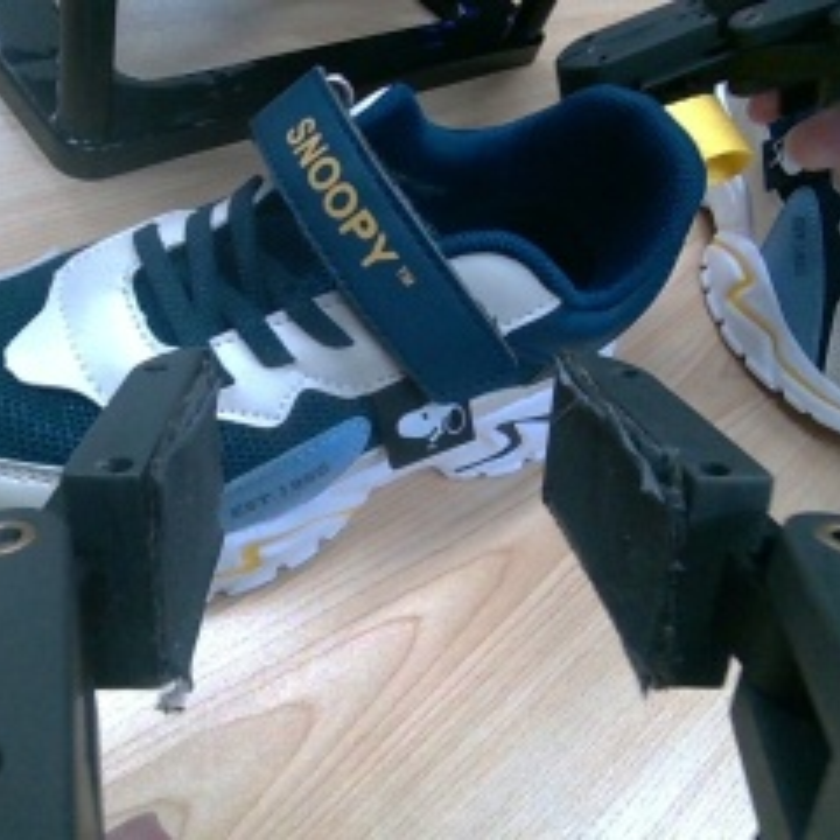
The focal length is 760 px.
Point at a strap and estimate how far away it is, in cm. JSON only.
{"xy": [425, 320], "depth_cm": 15.7}
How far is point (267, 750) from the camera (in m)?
0.180
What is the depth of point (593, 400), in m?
0.098
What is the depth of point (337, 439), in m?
0.167
